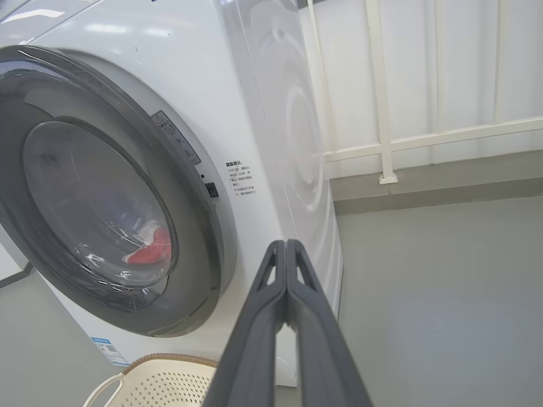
1. Depth check: is point (197, 139) in front of the low grey kerb at (480, 193) from the camera's point of view? Yes or no?
yes
2. Is the camera more than 46 centimeters away from the white railing at (384, 142)? Yes or no?
yes
3. Tell me whether point (207, 368) is closer to the camera than point (139, 48). Yes or no?
no
4. Check whether the distance from the camera to point (321, 199) exceeds 100 centimeters. Yes or no?
no
5. What's the distance between the white railing at (384, 142) and the low grey kerb at (480, 193)?
37.0 centimeters
6. how far point (405, 77) from point (172, 176)
96.7 centimeters
7. Which sits closer to the camera, point (172, 99) or point (405, 77), in this frame?
point (172, 99)
